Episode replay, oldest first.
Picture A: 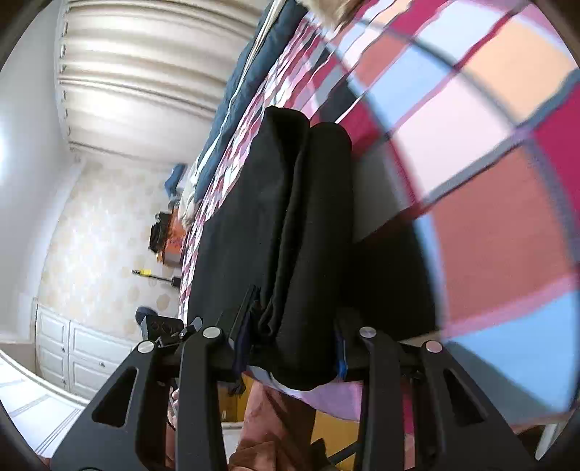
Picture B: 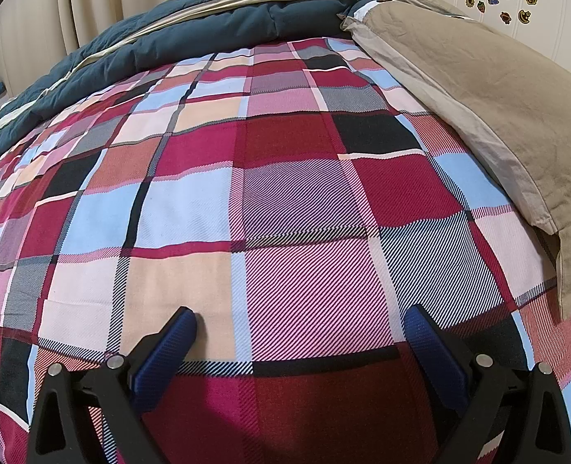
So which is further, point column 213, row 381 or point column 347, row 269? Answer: point column 347, row 269
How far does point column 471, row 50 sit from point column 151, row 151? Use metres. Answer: 0.287
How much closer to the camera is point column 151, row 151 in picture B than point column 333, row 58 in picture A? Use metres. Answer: 0.055
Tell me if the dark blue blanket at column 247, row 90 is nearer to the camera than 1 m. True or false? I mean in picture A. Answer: true
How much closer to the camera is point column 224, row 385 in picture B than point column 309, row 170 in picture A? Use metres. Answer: 0.028
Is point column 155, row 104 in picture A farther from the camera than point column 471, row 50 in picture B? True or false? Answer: true
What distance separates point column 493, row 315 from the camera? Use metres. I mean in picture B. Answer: 0.086
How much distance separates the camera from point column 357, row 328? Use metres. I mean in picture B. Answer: 0.095
